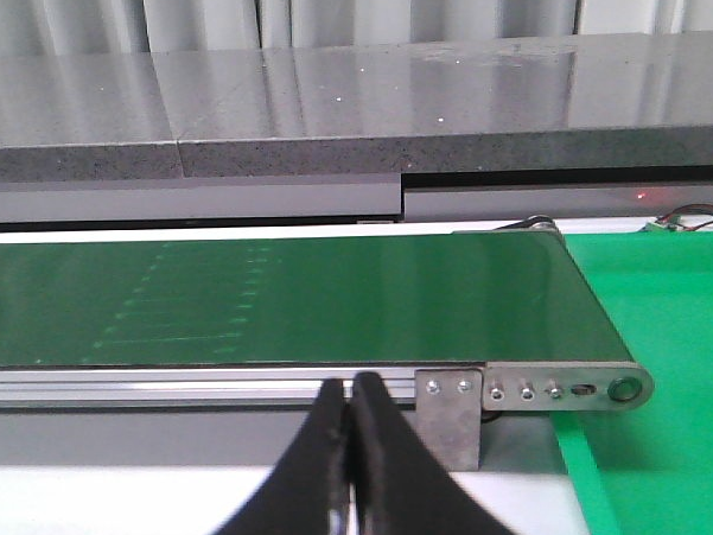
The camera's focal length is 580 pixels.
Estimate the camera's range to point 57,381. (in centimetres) 31
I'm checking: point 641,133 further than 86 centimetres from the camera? No
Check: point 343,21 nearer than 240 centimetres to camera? Yes
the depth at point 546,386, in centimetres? 30
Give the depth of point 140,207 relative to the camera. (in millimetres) 614
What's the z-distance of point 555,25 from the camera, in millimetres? 1066
